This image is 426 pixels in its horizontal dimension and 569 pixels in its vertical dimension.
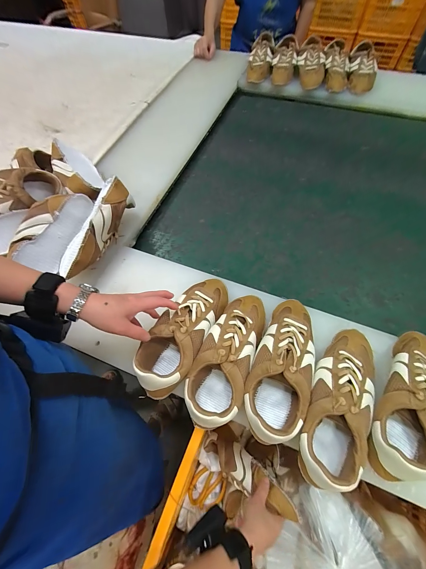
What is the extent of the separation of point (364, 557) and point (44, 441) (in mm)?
578

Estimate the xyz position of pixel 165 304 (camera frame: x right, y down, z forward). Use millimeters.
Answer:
(-77, 33, 396)

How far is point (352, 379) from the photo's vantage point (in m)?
0.37

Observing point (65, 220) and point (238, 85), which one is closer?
point (65, 220)

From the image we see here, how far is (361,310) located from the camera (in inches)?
20.80

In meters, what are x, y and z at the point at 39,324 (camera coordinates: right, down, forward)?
(-0.239, 0.056, 0.333)

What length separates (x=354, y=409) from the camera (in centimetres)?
33.6

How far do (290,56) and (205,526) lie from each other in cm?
138.1

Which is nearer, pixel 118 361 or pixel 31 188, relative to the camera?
pixel 118 361

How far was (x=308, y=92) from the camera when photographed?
898 millimetres

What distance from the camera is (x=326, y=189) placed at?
690 mm

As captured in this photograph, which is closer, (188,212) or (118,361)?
(118,361)

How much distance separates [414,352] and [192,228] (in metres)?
0.53

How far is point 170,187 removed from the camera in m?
0.69

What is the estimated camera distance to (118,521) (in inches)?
17.15

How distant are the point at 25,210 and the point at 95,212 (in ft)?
0.52

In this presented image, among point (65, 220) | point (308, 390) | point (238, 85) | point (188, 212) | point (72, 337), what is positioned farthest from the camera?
point (238, 85)

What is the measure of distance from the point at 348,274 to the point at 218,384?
0.40m

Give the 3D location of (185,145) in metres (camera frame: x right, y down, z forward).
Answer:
(-0.097, -0.489, 0.849)

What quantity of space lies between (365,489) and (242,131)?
3.462 ft

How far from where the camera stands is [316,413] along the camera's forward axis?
1.124 ft

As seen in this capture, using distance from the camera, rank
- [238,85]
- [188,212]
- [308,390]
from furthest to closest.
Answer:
[238,85]
[188,212]
[308,390]

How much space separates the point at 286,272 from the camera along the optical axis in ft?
1.92
